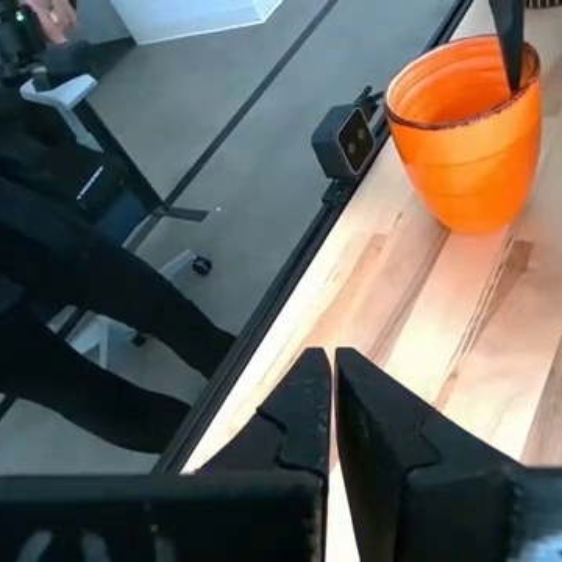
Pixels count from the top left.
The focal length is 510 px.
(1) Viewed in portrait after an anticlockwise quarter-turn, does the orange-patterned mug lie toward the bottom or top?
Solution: top
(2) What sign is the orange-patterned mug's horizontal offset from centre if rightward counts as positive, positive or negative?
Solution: positive
